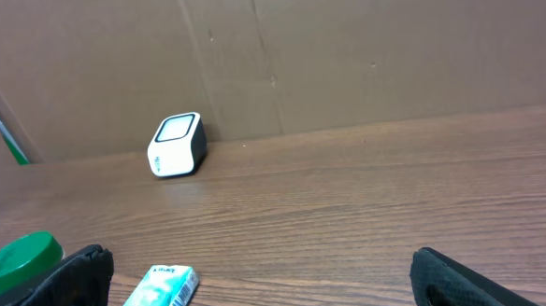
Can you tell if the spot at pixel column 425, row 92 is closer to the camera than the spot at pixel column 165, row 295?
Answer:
No.
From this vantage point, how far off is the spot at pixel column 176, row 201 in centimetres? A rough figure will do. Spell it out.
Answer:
Fifty-one centimetres.
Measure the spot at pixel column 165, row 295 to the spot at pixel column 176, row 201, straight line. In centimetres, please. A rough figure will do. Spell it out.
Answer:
Twenty-three centimetres.
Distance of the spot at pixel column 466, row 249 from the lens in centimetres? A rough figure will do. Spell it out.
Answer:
Thirty centimetres.
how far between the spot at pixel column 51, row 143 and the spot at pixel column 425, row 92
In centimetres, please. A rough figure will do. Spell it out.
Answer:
Ninety-seven centimetres.
